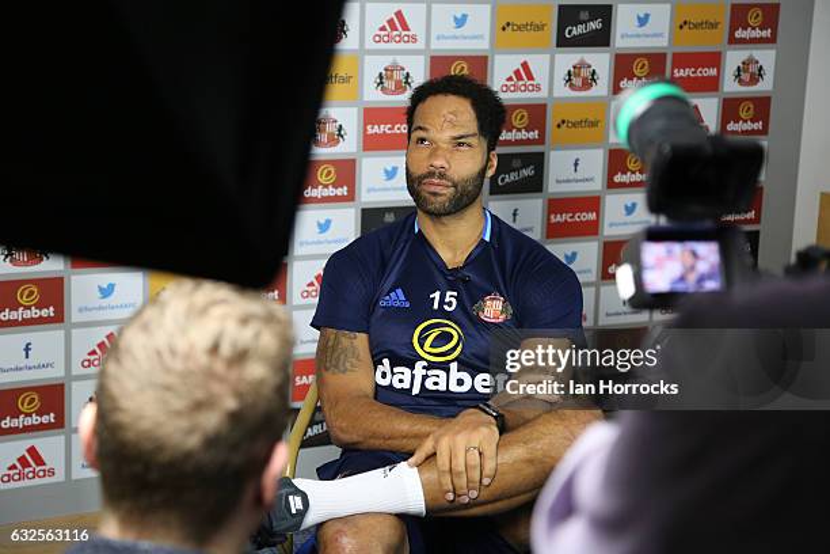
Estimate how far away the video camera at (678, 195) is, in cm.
187.7
